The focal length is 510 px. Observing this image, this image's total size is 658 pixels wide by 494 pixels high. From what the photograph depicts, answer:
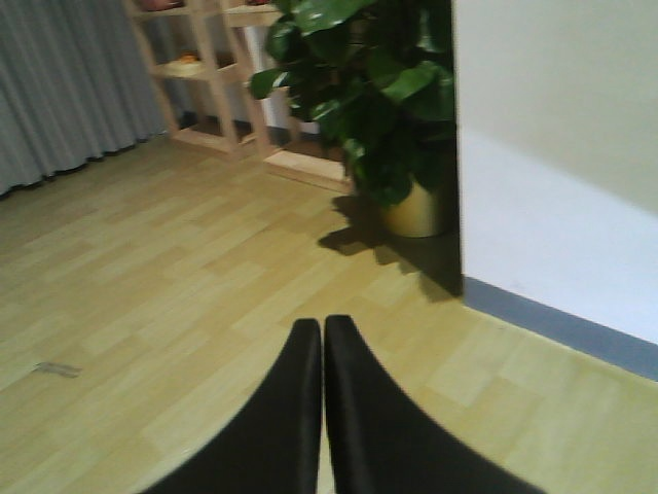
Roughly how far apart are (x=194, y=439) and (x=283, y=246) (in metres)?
0.882

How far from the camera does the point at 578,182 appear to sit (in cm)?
110.9

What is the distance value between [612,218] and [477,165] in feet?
1.062

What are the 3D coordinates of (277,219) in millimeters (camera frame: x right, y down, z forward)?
(-178, -20, 2217)

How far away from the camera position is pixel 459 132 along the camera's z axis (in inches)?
50.92

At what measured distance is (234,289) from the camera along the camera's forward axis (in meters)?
1.811

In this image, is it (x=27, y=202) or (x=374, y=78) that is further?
(x=27, y=202)

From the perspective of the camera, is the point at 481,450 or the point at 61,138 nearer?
the point at 481,450

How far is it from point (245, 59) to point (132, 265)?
1212 mm

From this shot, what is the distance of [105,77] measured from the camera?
3.125 meters

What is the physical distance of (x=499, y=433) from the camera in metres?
1.173

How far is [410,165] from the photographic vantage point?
1646 millimetres

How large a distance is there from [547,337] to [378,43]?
97.8 centimetres

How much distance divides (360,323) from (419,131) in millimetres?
632

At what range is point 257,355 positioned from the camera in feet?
4.935

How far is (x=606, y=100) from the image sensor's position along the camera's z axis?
99.6cm

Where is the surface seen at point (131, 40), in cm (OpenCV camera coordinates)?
(-115.3, -113.1, 318.3)

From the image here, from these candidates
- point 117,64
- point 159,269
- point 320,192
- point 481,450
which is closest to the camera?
point 481,450

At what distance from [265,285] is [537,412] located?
37.11 inches

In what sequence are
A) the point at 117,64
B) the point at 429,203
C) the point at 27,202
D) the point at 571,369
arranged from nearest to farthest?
the point at 571,369
the point at 429,203
the point at 27,202
the point at 117,64

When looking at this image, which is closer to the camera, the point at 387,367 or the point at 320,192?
the point at 387,367

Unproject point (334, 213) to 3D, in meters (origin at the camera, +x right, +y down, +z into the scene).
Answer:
(0.070, -0.046, 2.189)

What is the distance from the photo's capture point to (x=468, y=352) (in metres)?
1.400
